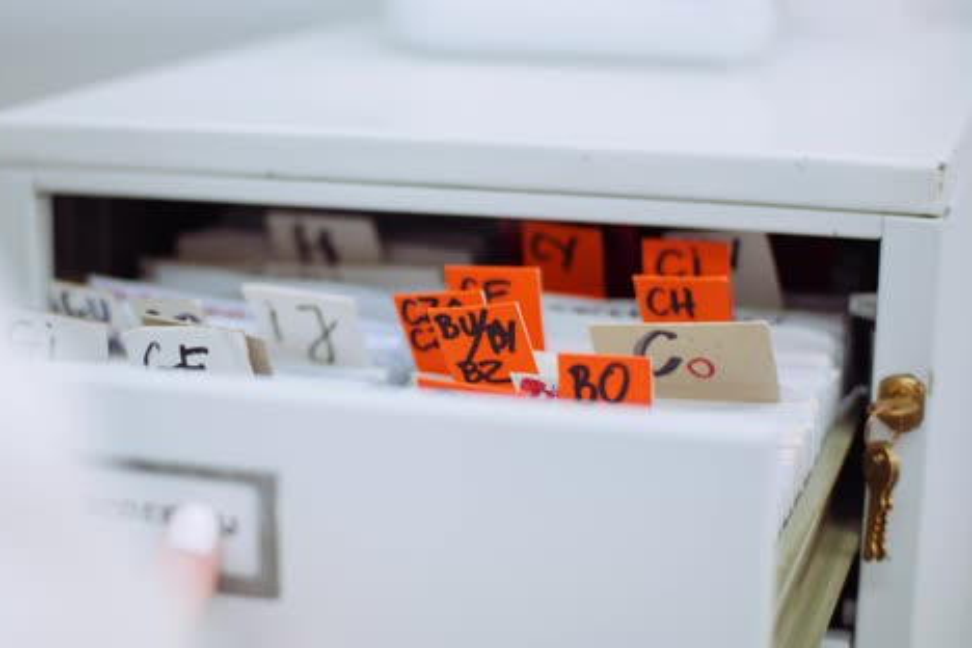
How far apart are the spot at pixel (23,266) and the handwritten label 'cf' at (187,349) in real space, point to point (cm)?
Going straight from the spot at pixel (23,266) to the handwritten label 'cf' at (187,349) covers 28.6 cm.
Give an estimate of the distance between the index card at (700,358) and the orange label tag at (484,343). Measure in cm.
The actual distance between the index card at (700,358) and the orange label tag at (484,343) is close to 9.8 cm.
Does the gap between the lens and the index card at (700,358) exceed 200 cm? (Y/N)
N.
What is the distance between the spot at pixel (271,156) and the spot at pixel (349,140), measured point to point (cm)?
The spot at pixel (271,156) and the spot at pixel (349,140) are 4.6 cm apart.
Looking at this photo, what's the depth of the orange label tag at (484,343) (cm)?
Along the camera's viewing axis, the orange label tag at (484,343) is 105.2 cm out.
ok so the handwritten label 'cf' at (187,349) and the spot at pixel (271,156), which one is further away from the camera in this shot
For the handwritten label 'cf' at (187,349) versus the spot at pixel (271,156), the deeper object is the spot at pixel (271,156).
Looking at this photo, what's the depth of the spot at pixel (23,266) (cm)?
The spot at pixel (23,266) has a depth from the camera of 129.1 cm.
